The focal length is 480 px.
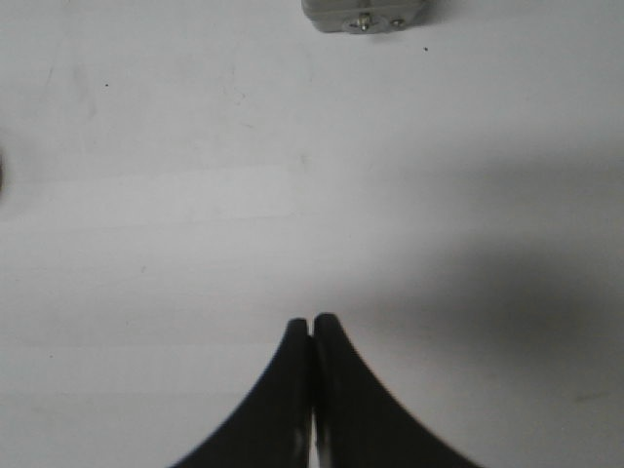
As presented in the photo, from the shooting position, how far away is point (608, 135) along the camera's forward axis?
25.8 centimetres

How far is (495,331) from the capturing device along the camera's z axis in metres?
0.27

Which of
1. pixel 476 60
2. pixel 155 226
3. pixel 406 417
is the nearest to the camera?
pixel 406 417

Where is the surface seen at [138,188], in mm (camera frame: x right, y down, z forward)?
(-102, -20, 289)

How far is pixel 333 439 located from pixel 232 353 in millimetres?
231

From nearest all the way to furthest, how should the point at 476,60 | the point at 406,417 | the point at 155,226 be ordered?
the point at 406,417, the point at 476,60, the point at 155,226

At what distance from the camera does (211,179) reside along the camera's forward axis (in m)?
0.28

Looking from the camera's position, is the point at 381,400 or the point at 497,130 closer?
the point at 381,400

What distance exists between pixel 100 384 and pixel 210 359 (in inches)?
2.84

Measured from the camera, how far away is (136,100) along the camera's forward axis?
11.23 inches

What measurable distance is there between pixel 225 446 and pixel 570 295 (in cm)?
25.4

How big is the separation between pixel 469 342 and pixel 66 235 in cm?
24.8

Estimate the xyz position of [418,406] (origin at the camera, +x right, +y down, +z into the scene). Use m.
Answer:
(0.064, 0.106, 0.280)

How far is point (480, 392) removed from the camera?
10.84 inches

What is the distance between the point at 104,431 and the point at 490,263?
0.26m

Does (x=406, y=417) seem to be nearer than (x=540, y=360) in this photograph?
Yes

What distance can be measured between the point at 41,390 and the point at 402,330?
0.23 meters

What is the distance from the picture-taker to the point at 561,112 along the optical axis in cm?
26.0

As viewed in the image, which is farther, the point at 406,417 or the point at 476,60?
the point at 476,60

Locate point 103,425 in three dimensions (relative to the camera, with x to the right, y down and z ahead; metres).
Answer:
(-0.128, 0.127, 0.303)

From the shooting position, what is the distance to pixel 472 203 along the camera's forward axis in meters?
0.27

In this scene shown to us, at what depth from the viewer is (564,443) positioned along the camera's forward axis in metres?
0.27

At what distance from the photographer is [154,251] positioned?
291mm
